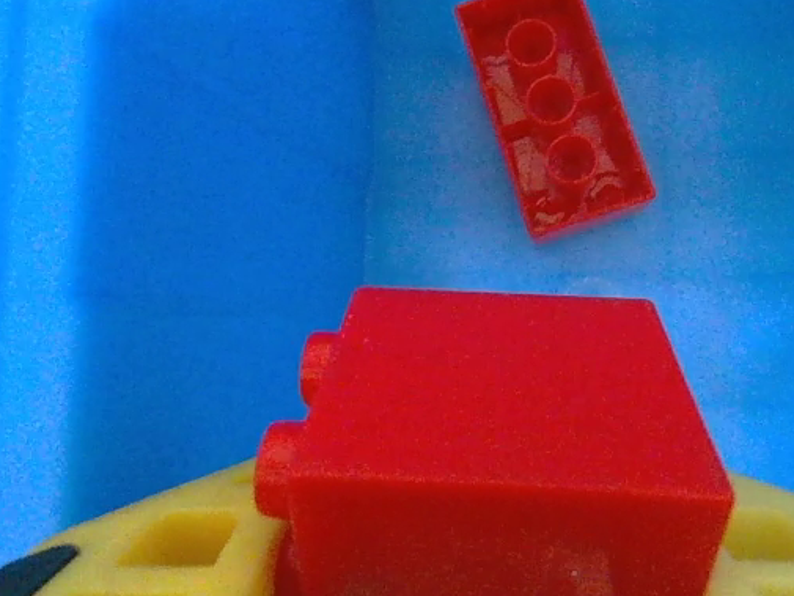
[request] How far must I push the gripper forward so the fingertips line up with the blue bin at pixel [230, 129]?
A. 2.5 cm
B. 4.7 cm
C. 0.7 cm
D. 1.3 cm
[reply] B. 4.7 cm
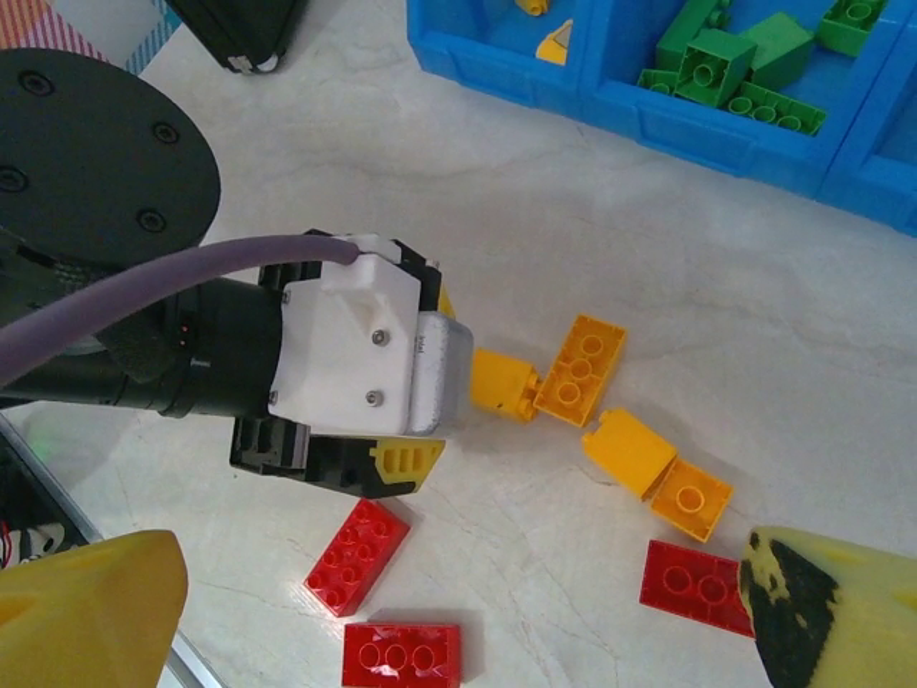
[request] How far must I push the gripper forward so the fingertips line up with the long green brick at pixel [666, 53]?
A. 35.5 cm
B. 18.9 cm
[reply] A. 35.5 cm
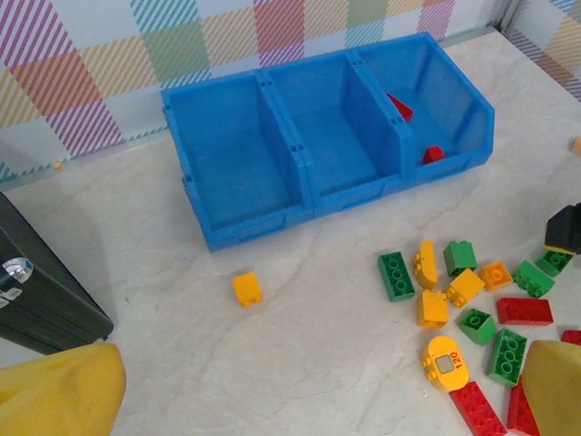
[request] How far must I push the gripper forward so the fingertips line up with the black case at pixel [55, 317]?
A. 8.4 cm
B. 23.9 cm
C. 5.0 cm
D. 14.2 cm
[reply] B. 23.9 cm
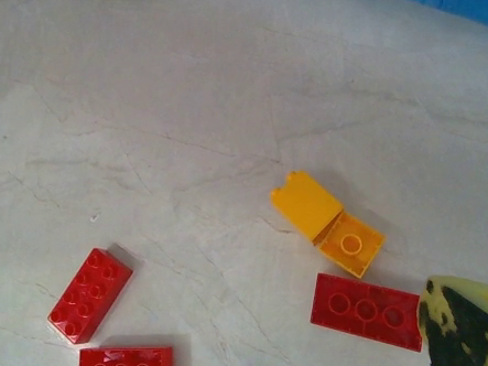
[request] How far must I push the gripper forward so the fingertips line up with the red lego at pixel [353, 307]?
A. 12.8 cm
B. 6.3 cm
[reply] A. 12.8 cm
